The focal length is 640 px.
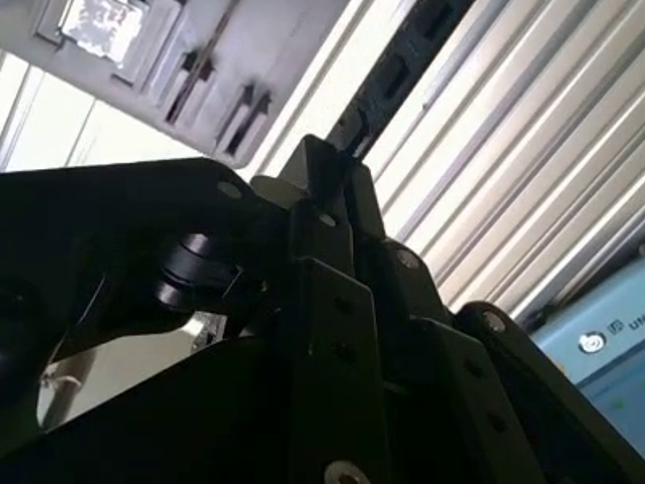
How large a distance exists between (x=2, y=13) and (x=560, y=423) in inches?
12.97

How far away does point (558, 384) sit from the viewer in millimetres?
108

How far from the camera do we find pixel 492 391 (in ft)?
0.292

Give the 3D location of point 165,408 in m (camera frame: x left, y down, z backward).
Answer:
(0.018, 0.019, -0.073)

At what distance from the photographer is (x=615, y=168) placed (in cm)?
38.0

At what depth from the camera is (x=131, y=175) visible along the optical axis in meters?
0.101

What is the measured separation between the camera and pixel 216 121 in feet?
1.147

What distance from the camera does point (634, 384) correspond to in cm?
43.0

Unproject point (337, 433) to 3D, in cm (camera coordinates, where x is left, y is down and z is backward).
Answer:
(-0.2, 2.0, -7.0)

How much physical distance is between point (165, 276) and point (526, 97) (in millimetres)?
300

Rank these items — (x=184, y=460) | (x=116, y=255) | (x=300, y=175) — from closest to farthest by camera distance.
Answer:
(x=184, y=460)
(x=116, y=255)
(x=300, y=175)

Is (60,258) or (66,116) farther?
(66,116)

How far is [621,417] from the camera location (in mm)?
446

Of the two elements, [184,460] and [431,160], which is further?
[431,160]

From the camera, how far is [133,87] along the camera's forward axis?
33.2 cm

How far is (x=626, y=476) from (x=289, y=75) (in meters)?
0.283

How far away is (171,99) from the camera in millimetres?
324

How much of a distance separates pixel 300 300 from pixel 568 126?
1.052 ft

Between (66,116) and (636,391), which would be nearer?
(66,116)

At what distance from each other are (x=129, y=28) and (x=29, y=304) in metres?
0.275

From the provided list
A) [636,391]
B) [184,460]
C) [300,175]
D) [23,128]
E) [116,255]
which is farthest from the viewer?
[636,391]

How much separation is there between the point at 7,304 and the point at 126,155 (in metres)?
0.316

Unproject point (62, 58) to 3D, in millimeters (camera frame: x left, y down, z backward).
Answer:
(138, -97, -327)
